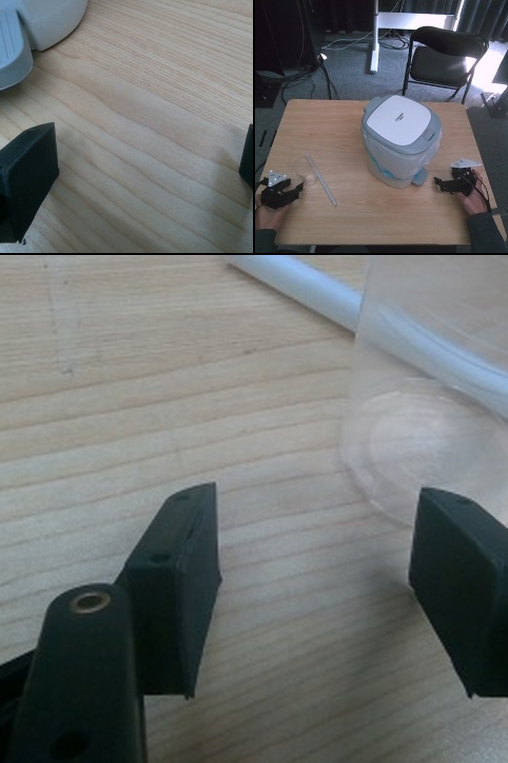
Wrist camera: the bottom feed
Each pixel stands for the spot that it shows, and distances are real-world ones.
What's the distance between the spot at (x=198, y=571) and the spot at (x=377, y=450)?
approximately 0.061 m
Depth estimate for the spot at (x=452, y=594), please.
approximately 0.080 m
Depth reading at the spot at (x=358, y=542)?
approximately 0.116 m
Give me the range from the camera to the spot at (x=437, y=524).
approximately 0.085 m
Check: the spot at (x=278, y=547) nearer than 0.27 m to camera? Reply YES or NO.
YES
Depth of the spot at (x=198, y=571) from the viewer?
approximately 0.080 m
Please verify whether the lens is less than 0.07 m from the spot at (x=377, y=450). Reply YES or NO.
NO
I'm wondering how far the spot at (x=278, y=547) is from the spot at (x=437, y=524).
approximately 0.041 m
